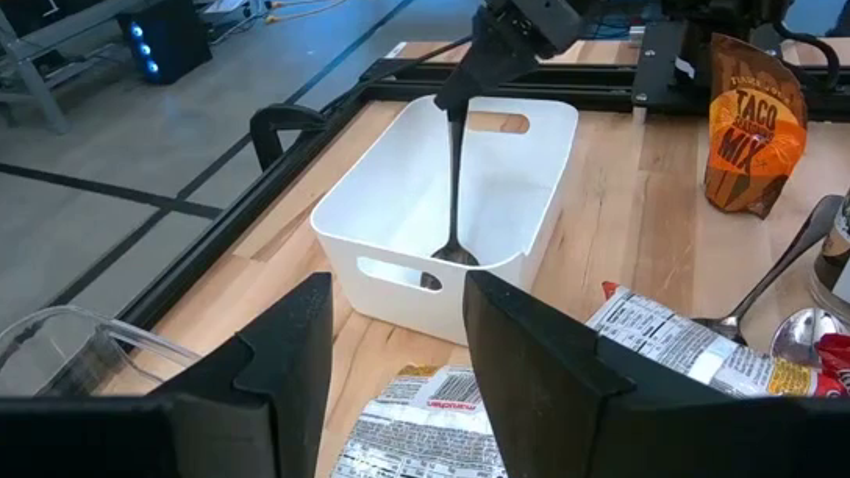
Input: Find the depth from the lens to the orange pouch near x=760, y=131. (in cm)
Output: 34.1 cm
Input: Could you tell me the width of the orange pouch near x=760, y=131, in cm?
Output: 6.7 cm
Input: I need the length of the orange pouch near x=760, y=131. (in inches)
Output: 4.6 in
